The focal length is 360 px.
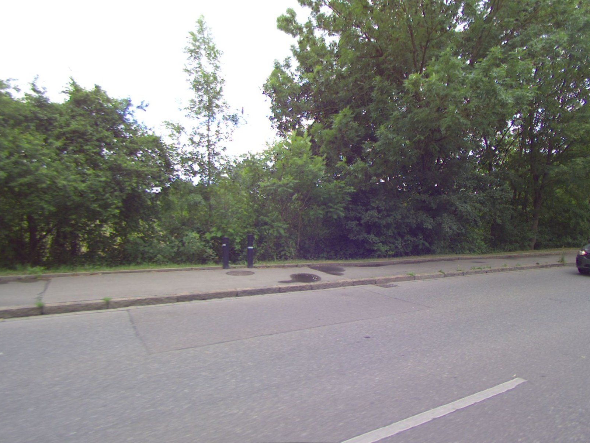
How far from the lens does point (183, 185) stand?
35.2ft

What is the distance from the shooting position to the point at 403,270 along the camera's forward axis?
32.8 feet

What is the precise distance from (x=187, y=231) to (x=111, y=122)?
344cm

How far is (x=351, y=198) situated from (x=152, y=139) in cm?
746

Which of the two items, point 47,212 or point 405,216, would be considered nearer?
point 47,212

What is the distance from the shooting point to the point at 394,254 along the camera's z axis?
14.1 metres

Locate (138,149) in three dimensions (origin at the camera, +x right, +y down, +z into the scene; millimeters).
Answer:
(-4215, -1860, 9843)

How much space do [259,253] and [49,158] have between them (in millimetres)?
6473

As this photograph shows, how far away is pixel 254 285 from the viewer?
755 centimetres

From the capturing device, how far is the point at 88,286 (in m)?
6.79

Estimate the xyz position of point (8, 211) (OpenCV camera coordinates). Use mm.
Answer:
(-6284, -208, 8073)

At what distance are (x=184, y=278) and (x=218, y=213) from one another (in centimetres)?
341

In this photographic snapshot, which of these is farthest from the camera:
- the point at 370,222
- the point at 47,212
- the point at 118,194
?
the point at 370,222

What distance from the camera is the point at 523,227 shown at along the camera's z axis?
2174cm

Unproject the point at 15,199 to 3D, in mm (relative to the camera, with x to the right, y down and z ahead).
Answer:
(-6587, -505, 8656)

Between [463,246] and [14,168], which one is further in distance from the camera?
[463,246]

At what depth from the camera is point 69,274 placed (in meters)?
7.73

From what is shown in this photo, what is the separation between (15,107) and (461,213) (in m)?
16.4

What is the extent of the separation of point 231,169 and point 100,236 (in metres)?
4.41

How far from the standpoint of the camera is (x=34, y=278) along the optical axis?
7287mm

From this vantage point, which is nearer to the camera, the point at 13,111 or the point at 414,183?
the point at 13,111

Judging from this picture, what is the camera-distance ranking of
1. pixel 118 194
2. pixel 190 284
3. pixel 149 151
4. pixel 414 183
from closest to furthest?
pixel 190 284
pixel 118 194
pixel 149 151
pixel 414 183

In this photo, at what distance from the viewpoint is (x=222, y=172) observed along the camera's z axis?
13.1 metres
